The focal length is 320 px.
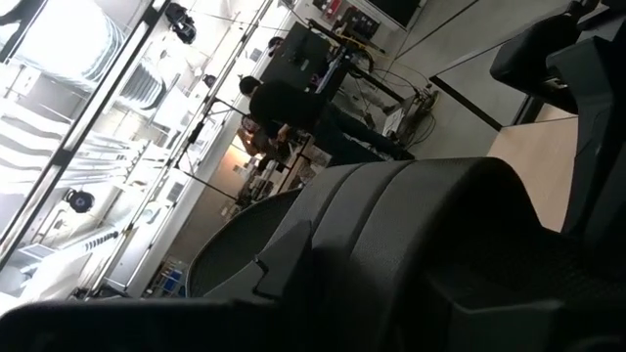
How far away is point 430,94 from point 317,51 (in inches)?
46.73

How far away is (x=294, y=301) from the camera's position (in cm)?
6.7

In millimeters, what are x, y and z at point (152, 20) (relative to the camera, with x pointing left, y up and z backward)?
(1234, 1199, -2366)

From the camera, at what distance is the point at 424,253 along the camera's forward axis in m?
0.072

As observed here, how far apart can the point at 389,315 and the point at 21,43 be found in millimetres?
2539

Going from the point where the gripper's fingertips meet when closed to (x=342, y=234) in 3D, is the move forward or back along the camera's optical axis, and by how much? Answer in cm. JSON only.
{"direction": "back", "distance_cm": 2.1}

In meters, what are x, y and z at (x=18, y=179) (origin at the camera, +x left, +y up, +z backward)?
(2.254, -0.002, -2.376)

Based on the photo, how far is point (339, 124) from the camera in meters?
2.716

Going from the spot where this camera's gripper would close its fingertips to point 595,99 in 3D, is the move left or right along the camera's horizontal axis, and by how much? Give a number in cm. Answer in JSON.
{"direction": "right", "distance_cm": 9.5}

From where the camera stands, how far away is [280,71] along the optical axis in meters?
3.138

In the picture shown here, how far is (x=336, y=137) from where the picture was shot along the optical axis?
2.645 meters

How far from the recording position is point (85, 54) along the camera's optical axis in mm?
2217

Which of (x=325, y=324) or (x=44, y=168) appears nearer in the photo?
(x=325, y=324)

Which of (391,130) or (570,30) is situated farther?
(391,130)

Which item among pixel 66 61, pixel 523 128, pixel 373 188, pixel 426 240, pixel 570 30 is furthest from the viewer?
pixel 66 61

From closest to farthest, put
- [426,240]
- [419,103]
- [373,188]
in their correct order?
[426,240], [373,188], [419,103]

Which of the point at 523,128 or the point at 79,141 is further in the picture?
the point at 79,141

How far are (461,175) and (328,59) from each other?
10.773ft

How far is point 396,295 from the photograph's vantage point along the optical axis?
0.070 meters

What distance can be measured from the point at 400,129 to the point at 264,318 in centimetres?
322.9

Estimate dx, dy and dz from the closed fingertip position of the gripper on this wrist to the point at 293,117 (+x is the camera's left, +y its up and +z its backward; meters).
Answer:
(0.189, 0.521, -2.490)

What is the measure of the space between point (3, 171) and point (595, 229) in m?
3.311

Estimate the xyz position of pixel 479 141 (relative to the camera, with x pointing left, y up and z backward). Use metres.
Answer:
(-1.094, 0.252, -2.105)

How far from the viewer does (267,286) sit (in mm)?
62

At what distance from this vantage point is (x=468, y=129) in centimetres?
228.6

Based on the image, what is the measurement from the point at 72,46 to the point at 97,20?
0.246 metres

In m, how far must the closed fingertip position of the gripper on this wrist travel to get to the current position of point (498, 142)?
0.429
